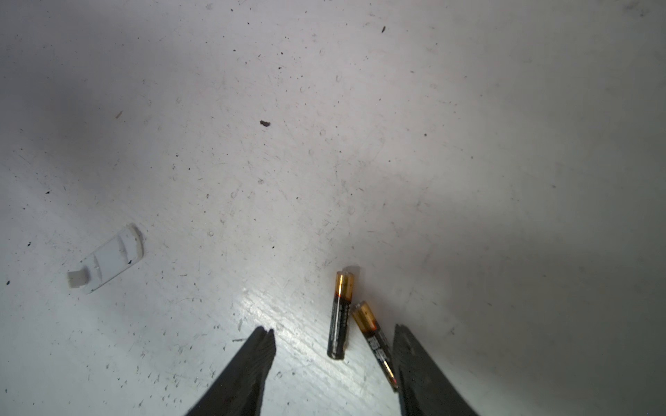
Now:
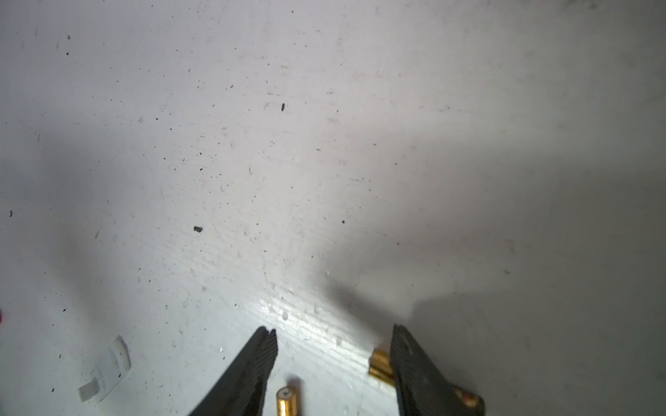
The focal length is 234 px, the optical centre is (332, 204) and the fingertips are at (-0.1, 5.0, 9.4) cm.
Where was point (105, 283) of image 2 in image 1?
[121, 166]
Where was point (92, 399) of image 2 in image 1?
[80, 288]
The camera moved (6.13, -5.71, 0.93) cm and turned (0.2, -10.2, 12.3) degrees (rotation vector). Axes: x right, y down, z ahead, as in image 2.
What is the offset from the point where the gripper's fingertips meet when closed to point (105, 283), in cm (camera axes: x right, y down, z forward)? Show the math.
Match in image 1: (121, 166)
Lens distortion: small
Corrected for the turn = (121, 166) rotated by (-0.2, 10.2, -12.3) degrees = (184, 207)
Shift in x = 184 − 105 = 79 px
Pixels from centre = 184 − 332 = -148 px
Depth = (focal length × move right − pixels from centre × move ahead) / shift = (234 × 6.13 − (-148) × 0.93) / 79 = (1434.42 − (-137.64)) / 79 = 1572.06 / 79 = 19.9 cm
Right of the camera ≈ -19.4 cm
Down from the camera ≈ 6.3 cm
From the fingertips = (right, down, depth) − fingertips = (-19.4, 6.3, 19.9) − (-0.1, 5.0, 9.4) = (-19.3, 1.3, 10.5) cm
Between the fingers? no
